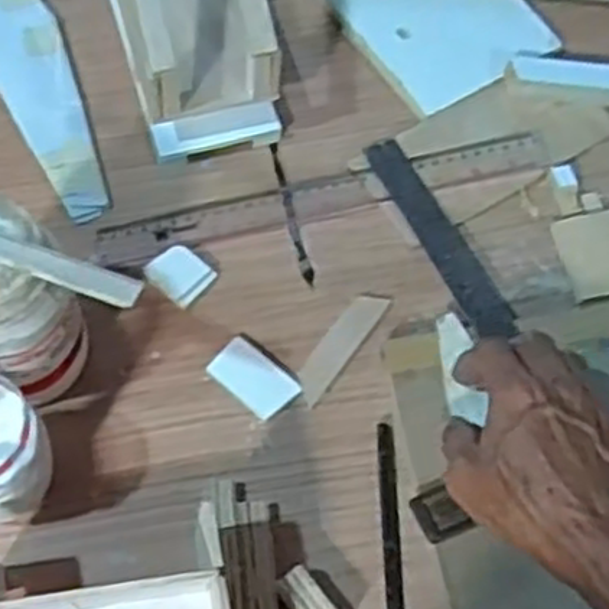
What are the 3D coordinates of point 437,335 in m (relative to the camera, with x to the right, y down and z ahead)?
(0.080, 0.019, 0.601)

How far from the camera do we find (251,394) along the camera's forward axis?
59.7 centimetres

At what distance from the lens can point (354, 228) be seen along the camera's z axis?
2.120ft

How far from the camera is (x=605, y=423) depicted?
49.6 cm

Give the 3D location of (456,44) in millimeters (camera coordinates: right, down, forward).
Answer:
(107, -184, 706)

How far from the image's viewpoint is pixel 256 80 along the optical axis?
0.61 metres

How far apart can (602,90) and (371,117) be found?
0.16m

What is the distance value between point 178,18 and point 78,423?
27.5 centimetres

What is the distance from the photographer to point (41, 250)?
474 mm

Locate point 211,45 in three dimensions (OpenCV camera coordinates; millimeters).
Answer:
(-62, -171, 648)

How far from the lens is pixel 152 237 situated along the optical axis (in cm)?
63.5

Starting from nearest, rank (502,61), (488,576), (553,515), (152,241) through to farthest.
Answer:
(553,515)
(488,576)
(152,241)
(502,61)

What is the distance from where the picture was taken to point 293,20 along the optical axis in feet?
2.37

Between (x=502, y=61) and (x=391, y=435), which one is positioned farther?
(x=502, y=61)

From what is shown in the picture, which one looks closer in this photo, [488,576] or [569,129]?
[488,576]

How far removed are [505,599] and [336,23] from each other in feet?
1.36

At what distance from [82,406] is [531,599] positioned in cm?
27.6

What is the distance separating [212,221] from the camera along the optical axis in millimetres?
647

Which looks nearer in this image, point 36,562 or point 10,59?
point 36,562

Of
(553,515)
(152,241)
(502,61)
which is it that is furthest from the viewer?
(502,61)

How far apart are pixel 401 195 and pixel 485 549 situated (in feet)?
0.77

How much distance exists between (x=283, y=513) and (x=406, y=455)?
7.9cm

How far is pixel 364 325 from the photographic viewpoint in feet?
2.02
